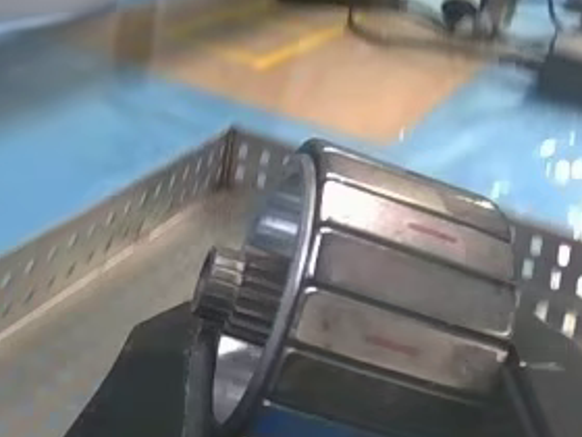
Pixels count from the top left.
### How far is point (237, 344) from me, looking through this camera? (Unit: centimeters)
Close to 8.5 cm.

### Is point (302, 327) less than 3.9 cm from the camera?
nope

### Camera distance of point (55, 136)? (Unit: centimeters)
53.6 cm, roughly.

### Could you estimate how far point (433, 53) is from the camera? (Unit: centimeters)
90.1 cm, roughly.

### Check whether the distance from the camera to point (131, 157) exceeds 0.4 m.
yep

